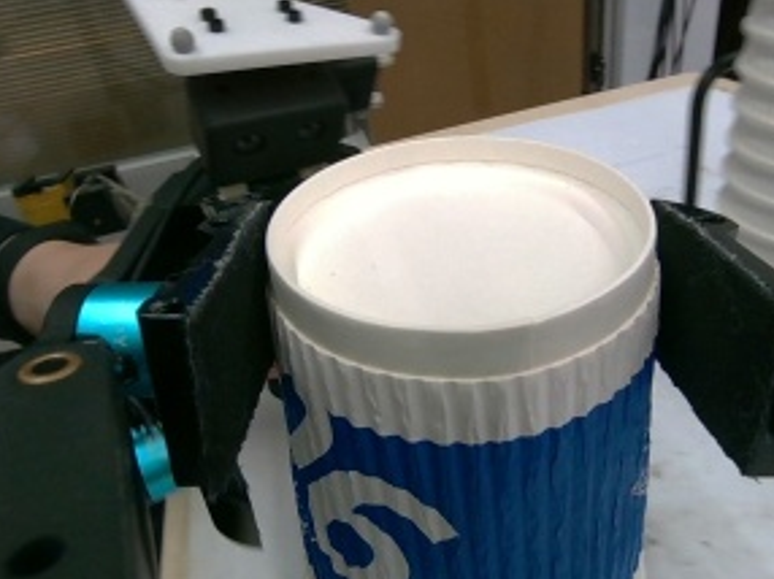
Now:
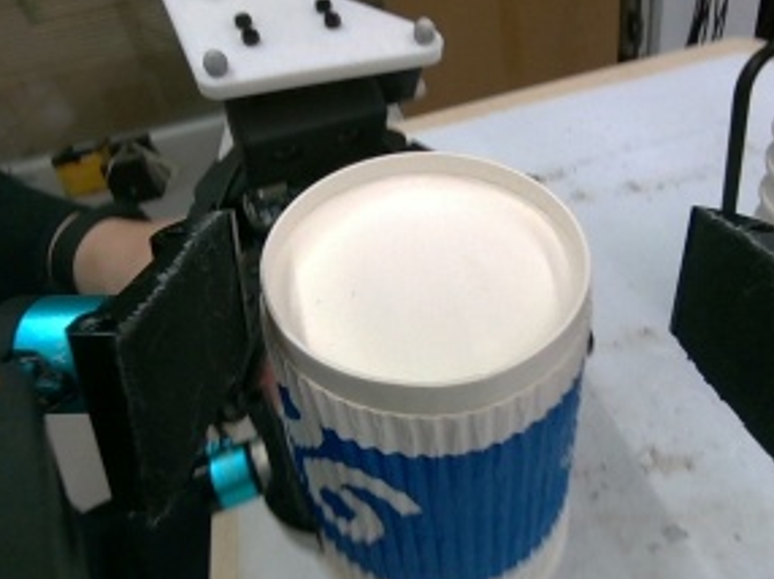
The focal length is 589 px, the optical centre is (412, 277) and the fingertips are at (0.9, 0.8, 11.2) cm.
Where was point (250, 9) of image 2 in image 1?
[215, 5]
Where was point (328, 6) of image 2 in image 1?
[289, 5]
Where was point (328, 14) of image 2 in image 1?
[290, 12]
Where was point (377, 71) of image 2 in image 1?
[337, 57]
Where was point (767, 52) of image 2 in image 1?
[718, 67]
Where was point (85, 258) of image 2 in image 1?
[22, 278]
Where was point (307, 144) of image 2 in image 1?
[269, 135]
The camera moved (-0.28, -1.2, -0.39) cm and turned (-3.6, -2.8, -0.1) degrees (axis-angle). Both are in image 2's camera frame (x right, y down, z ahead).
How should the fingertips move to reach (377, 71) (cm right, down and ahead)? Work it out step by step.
Same point in image 1: (337, 57)
Lens distortion: small
Without the rotation = (337, 57) rotated by (3.6, 2.8, 0.1) degrees = (365, 15)
Shift in y = 15 − 71 = -56 px
Pixels from centre = 15 − 277 = -262 px
Depth = (focal length × move down − pixels from centre × move ahead) / shift = (589 × (-1.2) − (-262) × (-0.39)) / (-56) = (-706.8 − 102.18) / (-56) = -808.98 / (-56) = 14.4 cm
Right of the camera = (x − centre x) × depth / focal length = (377 − 412) × 14.4 / 589 = -0.9 cm
Down from the camera = (y − centre y) × depth / focal length = (71 − 277) × 14.4 / 589 = -5.0 cm
Offset = (right, down, depth) − fingertips = (-0.9, -5.0, 14.4) − (0.9, 0.8, 11.2) = (-1.8, -5.8, 3.2) cm
Is that point where the fingertips would close? no
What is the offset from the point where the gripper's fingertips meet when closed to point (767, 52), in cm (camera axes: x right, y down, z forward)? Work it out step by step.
Same point in image 1: (718, 67)
Lens distortion: small
Without the rotation = (718, 67) rotated by (3.6, 2.8, 0.1) degrees = (764, 18)
Shift in y = 18 − 52 = -34 px
Pixels from centre = 18 − 277 = -259 px
Depth = (focal length × move down − pixels from centre × move ahead) / shift = (589 × (-1.2) − (-259) × (-0.39)) / (-34) = (-706.8 − 101.01) / (-34) = -807.81 / (-34) = 23.8 cm
Right of the camera ≈ 14.5 cm
Down from the camera ≈ -9.2 cm
Offset = (right, down, depth) − fingertips = (14.5, -9.2, 23.8) − (0.9, 0.8, 11.2) = (13.6, -10.0, 12.6) cm
Is that point where the fingertips would close? no
